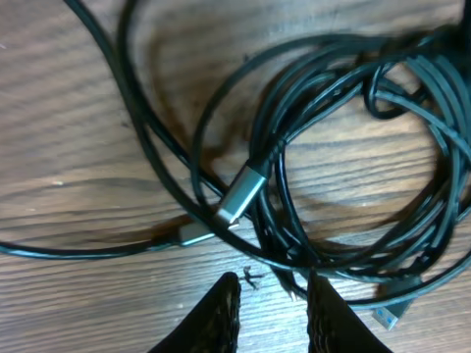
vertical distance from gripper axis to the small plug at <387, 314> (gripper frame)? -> 7.8 centimetres down
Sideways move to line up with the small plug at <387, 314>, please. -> 6.3 centimetres right
